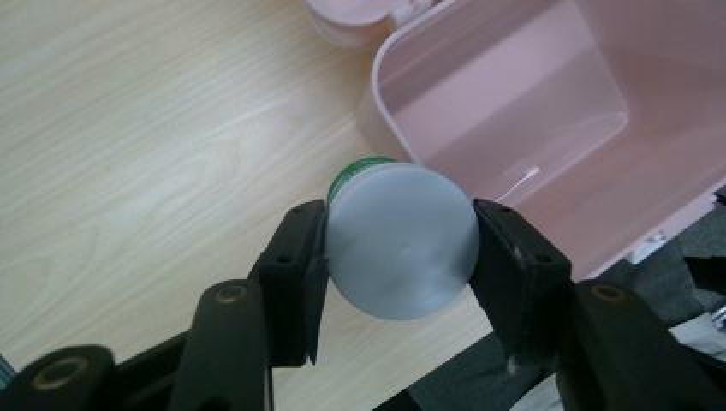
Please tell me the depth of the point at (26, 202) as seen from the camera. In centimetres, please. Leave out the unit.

26.9

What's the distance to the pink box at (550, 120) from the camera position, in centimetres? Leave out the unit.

31.3

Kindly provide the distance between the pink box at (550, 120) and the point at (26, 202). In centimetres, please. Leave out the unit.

41.2

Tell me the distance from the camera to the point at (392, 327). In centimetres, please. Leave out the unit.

31.9

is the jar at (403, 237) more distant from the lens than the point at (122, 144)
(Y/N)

N.

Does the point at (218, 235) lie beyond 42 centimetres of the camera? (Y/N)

N.

